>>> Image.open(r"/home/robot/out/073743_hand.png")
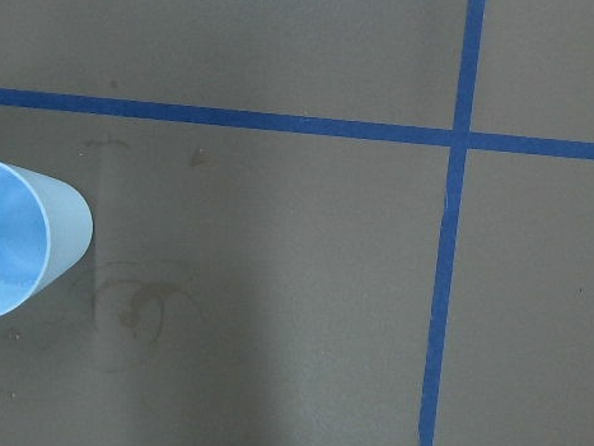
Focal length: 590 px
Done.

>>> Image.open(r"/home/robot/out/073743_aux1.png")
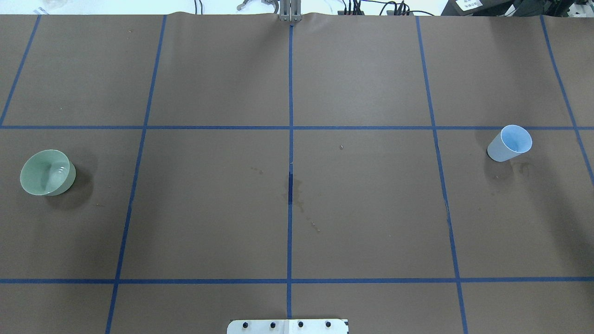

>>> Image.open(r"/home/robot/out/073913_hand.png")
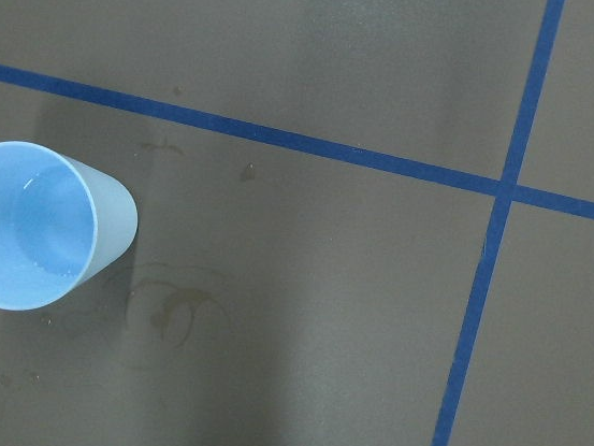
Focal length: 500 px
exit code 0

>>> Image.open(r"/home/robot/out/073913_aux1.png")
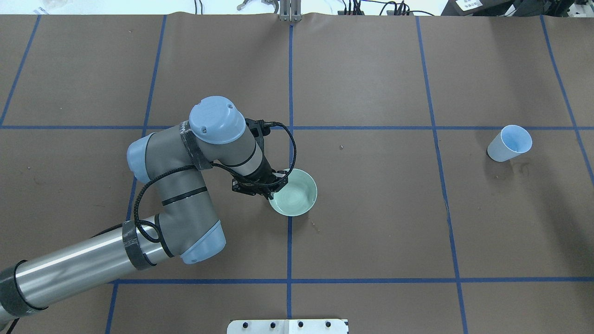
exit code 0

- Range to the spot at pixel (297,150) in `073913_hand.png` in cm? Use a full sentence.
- The distance from the camera to the spot at pixel (297,150) in `073913_hand.png` is 29.8 cm.
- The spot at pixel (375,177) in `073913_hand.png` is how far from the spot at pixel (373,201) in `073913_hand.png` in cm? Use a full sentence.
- As the crow flies, the spot at pixel (373,201) in `073913_hand.png` to the spot at pixel (375,177) in `073913_hand.png` is 1.4 cm.
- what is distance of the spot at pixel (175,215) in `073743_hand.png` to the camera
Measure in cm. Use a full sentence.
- The distance between the lens and the spot at pixel (175,215) in `073743_hand.png` is 35.2 cm.
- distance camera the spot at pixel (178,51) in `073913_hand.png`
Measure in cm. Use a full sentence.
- Measured from the camera, the spot at pixel (178,51) in `073913_hand.png` is 29.7 cm away.
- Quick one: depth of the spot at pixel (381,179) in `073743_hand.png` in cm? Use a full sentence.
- The estimated depth of the spot at pixel (381,179) in `073743_hand.png` from the camera is 34.6 cm.
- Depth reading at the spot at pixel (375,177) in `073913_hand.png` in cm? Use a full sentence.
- Along the camera's viewing axis, the spot at pixel (375,177) in `073913_hand.png` is 29.8 cm out.
